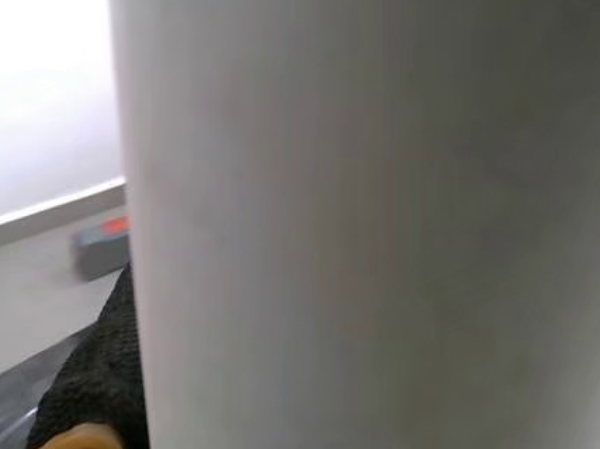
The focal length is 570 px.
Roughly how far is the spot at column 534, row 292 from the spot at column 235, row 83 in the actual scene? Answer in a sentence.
They're about 3.0 centimeters apart.
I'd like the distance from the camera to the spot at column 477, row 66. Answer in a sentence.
That's 4.1 centimeters.
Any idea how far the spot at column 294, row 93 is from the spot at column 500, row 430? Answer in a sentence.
It comes to 3.8 centimeters.
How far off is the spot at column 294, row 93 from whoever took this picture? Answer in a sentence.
It's 4.3 centimeters away.
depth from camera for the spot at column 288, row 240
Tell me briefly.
Maybe 4.7 centimeters.
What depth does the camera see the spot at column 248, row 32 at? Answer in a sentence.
I'd estimate 4.3 centimeters.
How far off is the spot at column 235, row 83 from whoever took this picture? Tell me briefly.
Looks like 4.4 centimeters.
